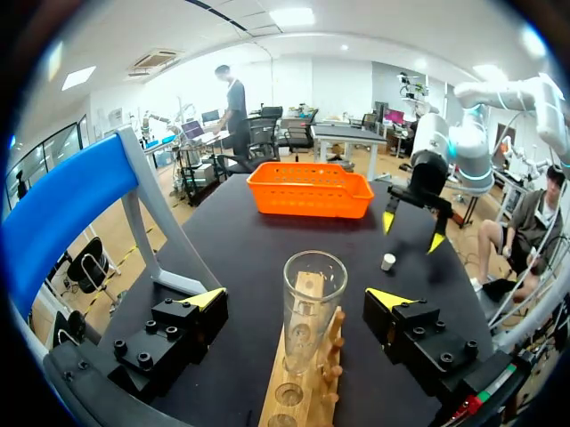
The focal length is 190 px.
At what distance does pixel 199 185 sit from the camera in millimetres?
2321

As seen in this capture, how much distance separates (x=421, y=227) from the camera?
414 mm

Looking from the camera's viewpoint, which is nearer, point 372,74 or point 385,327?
point 385,327

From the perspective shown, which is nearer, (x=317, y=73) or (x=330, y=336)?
(x=330, y=336)

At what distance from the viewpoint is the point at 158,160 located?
12.306 ft

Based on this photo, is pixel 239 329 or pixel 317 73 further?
pixel 317 73

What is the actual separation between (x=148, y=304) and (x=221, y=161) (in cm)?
166.4

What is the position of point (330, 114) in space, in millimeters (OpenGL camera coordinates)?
(962, 2855, -4324)

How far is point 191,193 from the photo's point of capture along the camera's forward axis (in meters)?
2.197

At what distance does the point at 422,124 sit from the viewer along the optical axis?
348mm

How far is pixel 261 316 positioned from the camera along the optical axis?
0.252 metres

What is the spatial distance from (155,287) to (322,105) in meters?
5.173

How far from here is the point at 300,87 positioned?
157.04 inches

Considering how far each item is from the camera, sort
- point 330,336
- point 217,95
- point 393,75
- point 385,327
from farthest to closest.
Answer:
point 217,95
point 393,75
point 330,336
point 385,327

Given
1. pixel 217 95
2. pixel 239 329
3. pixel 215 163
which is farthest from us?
pixel 217 95

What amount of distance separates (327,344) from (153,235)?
2.069 m

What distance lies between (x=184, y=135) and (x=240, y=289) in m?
2.024

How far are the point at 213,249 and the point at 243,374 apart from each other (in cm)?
25.7

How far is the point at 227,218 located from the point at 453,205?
3063 mm

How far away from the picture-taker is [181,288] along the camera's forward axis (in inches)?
10.52

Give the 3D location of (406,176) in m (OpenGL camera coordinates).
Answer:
(1.986, 0.819, -2.858)

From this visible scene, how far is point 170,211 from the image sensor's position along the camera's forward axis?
0.190 meters

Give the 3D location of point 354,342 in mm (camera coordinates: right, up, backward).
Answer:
(83, -165, -212)
